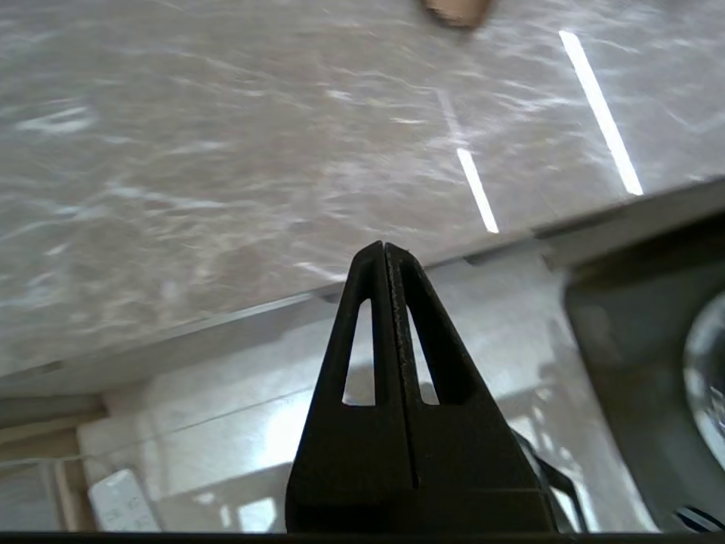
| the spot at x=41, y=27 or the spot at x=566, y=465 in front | the spot at x=41, y=27 |
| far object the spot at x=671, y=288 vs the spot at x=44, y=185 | the spot at x=671, y=288 |
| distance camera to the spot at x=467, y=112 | 36.3 cm |
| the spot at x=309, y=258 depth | 31.1 cm |
